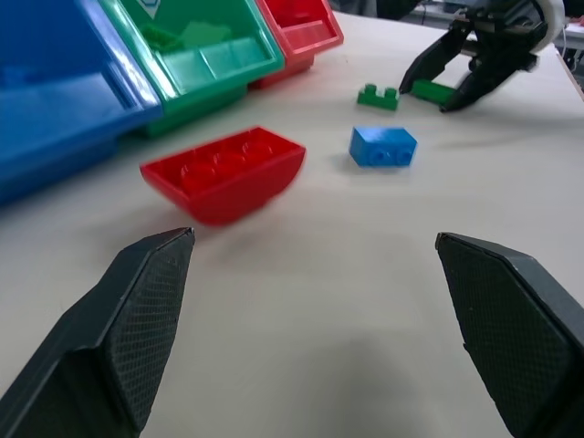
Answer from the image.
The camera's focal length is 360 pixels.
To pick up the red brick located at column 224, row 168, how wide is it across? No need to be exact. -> Roughly 0.04 meters.
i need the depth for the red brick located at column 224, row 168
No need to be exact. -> Roughly 0.15 meters.
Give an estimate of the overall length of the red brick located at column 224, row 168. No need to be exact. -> Roughly 0.06 meters.
